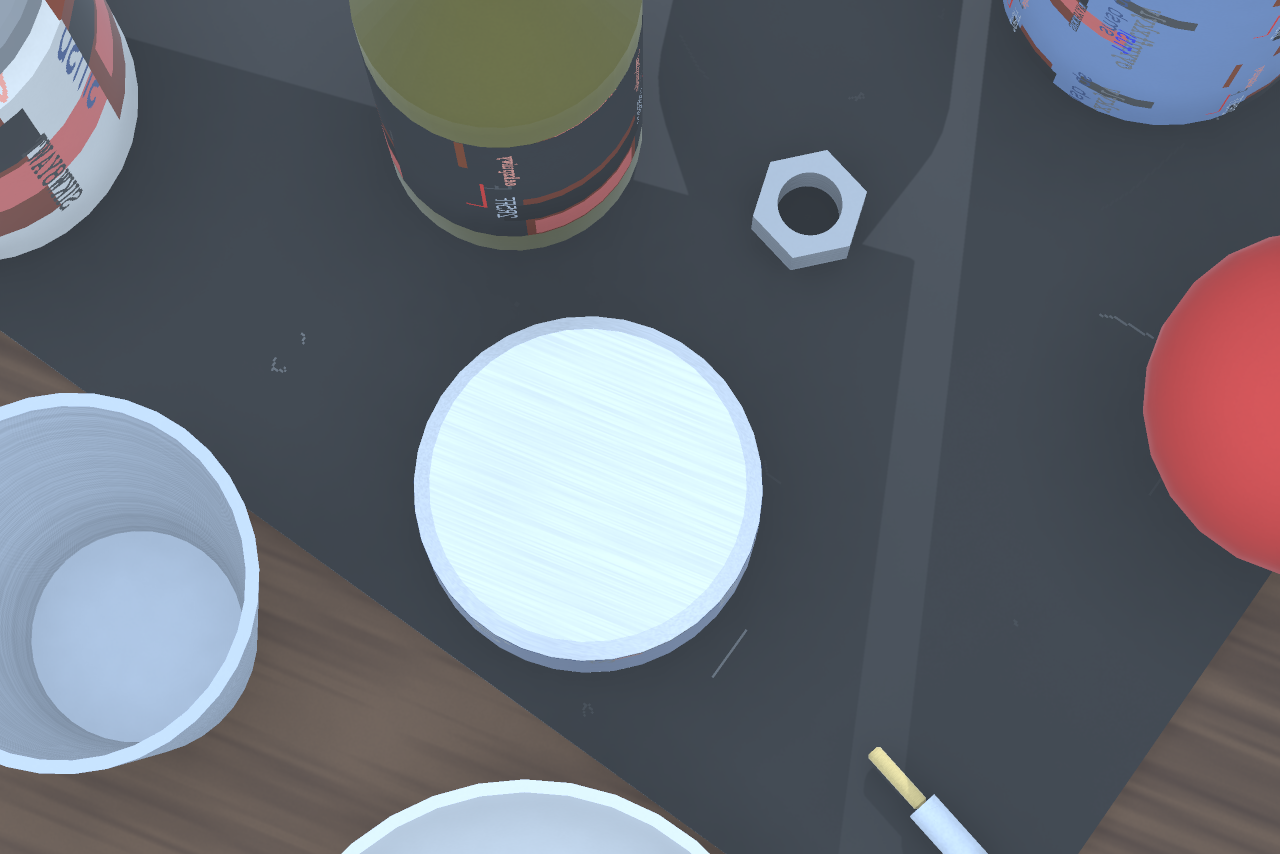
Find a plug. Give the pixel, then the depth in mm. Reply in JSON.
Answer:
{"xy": [928, 811], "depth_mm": 783}

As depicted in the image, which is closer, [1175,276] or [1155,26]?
[1155,26]

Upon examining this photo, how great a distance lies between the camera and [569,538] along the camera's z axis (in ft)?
2.52

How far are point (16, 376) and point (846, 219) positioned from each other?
0.22 meters

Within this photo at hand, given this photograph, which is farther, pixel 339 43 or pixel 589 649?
pixel 339 43

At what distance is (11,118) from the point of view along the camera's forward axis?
72.2 centimetres

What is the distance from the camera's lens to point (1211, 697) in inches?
31.45

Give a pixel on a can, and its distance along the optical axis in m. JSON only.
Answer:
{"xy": [588, 493], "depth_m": 0.771}

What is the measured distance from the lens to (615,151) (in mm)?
773

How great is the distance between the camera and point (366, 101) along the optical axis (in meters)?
0.82

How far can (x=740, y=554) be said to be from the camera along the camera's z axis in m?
0.77

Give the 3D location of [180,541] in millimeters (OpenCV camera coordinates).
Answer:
(-116, 29, 802)

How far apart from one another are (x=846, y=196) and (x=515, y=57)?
0.14 m

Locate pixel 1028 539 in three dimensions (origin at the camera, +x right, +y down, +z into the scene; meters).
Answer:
(0.098, 0.028, 0.804)

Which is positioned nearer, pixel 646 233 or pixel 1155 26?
pixel 1155 26

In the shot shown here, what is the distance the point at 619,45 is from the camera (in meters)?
0.71

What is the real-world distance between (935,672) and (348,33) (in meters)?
0.22

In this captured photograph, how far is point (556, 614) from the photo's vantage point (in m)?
0.77

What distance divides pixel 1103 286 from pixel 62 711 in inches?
11.21
